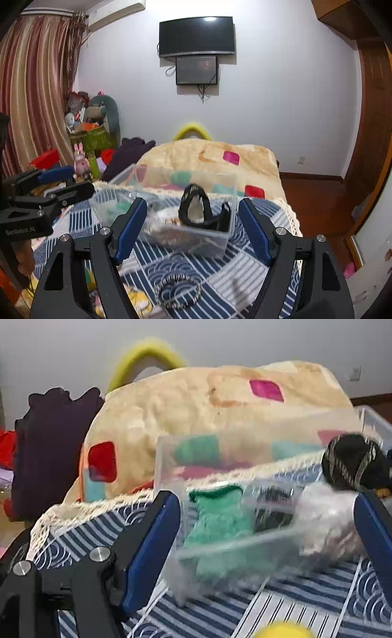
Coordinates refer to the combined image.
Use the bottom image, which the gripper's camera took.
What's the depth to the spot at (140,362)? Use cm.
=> Close to 139.4 centimeters.
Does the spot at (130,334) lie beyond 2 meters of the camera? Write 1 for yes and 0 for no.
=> 0
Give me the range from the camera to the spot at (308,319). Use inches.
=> That's 53.2 inches.
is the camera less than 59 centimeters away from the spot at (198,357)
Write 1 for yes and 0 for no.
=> 0
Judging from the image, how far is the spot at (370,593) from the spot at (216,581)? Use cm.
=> Somewhere around 12.9 centimeters.
